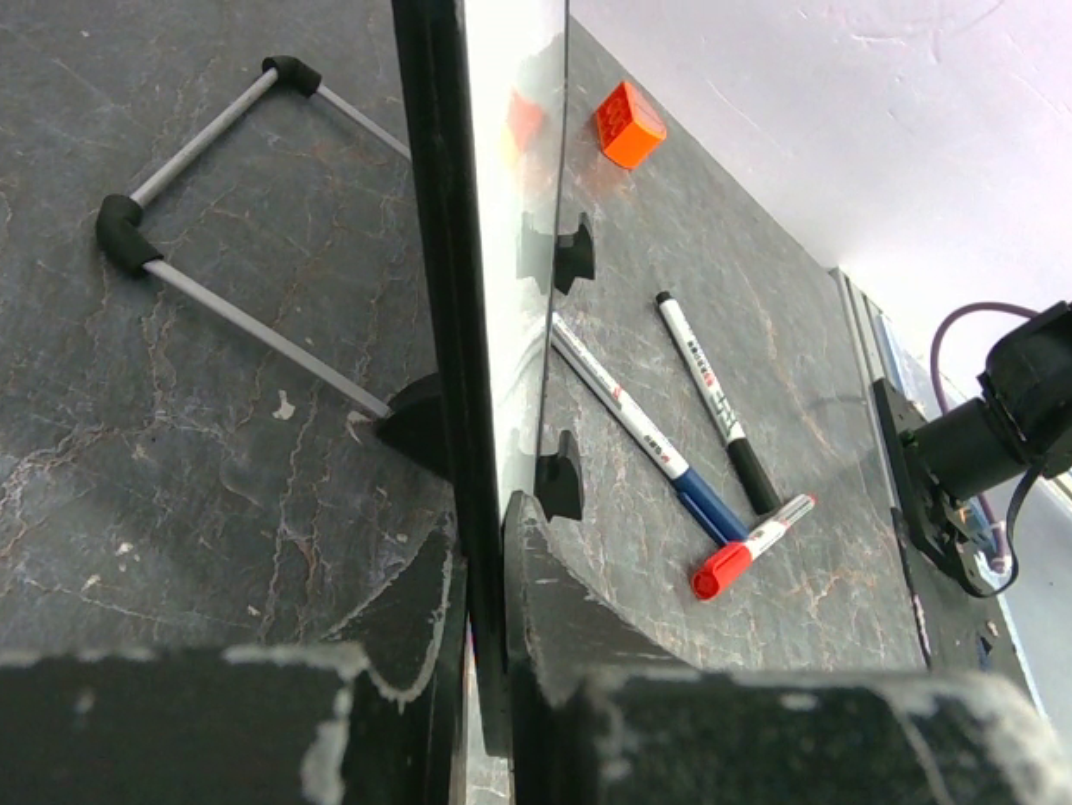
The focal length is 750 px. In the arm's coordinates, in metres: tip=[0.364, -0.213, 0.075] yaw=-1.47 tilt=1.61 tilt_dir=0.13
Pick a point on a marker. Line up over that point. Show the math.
Marker: pixel (753, 475)
Where the gripper would land: (338, 640)
Gap right in the image ≈ 0.211 m
Gap up in the image ≈ 0.148 m
Image right, in the arm's axes = (cos(yaw), sin(yaw)) = (cos(-1.47), sin(-1.47)) = (0.101, -0.995)
Image up, in the arm's axes = (-sin(yaw), cos(yaw)) = (0.995, 0.101)
Move = gap right * image right + gap up * image up = 0.211 * (0.101, -0.995) + 0.148 * (0.995, 0.101) = (0.169, -0.195) m
New position = tip + move = (0.364, -0.213) + (0.169, -0.195) = (0.533, -0.408) m
Length of the move = sqrt(0.169^2 + (-0.195)^2) = 0.258 m
Lined up before the move (within 0.02 m)? 0.258 >= 0.02, so no
